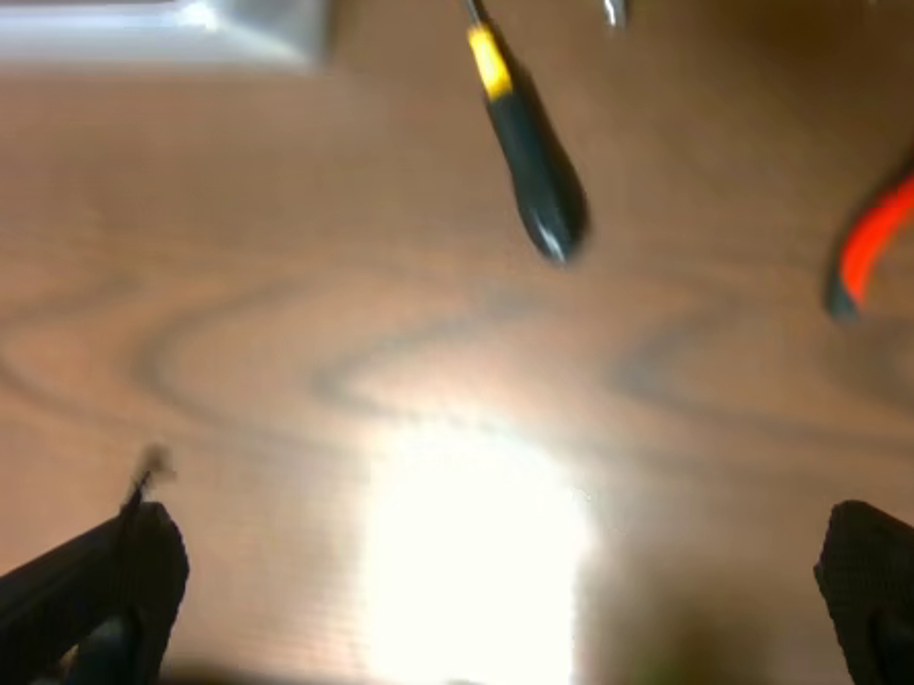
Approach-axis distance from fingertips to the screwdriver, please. 7.7 in
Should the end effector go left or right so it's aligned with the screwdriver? Right
